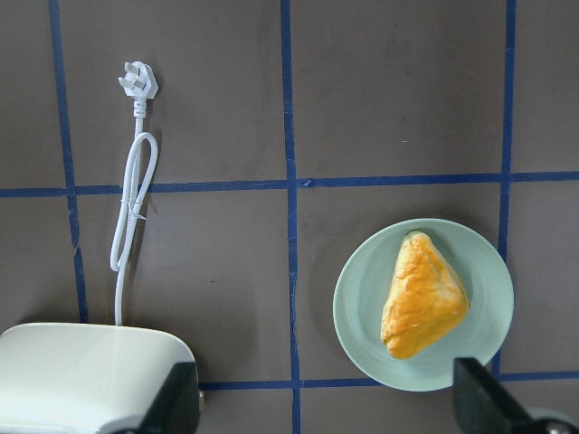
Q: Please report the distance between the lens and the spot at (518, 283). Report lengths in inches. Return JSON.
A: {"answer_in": 18.8}
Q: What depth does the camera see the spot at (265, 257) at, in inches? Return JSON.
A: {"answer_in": 18.6}
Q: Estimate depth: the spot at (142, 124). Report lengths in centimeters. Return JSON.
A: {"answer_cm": 44.4}
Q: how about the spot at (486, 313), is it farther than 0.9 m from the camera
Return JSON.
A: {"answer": false}
